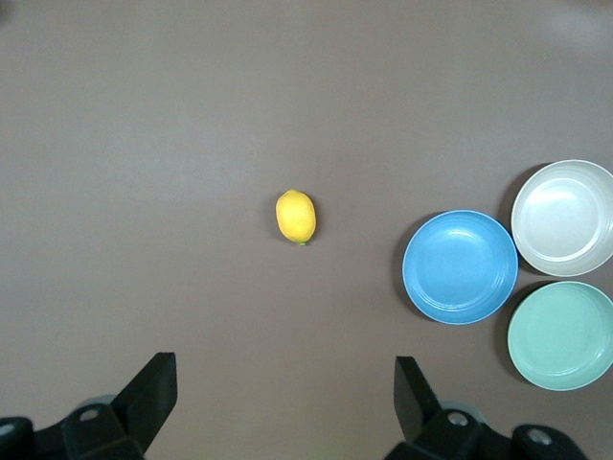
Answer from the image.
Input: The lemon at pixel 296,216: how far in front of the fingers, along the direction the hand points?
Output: Still 0.427 m.
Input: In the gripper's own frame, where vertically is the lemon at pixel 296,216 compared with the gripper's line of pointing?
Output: Go 0.053 m up.
